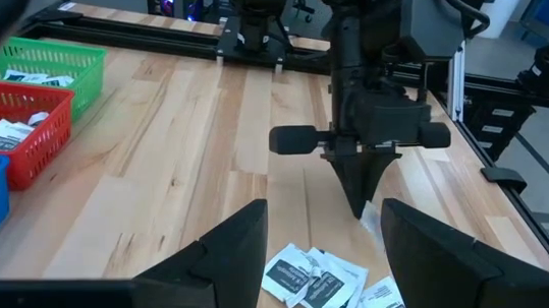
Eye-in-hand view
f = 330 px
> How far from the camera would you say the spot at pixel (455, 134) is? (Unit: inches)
about 20.6 in
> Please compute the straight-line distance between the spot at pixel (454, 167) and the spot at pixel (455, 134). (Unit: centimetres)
about 9.8 cm
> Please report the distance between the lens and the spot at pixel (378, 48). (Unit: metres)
about 0.289 m
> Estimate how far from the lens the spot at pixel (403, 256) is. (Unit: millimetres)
about 86 mm
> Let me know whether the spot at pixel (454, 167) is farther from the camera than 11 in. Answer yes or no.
yes
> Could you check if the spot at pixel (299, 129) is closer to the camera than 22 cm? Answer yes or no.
no
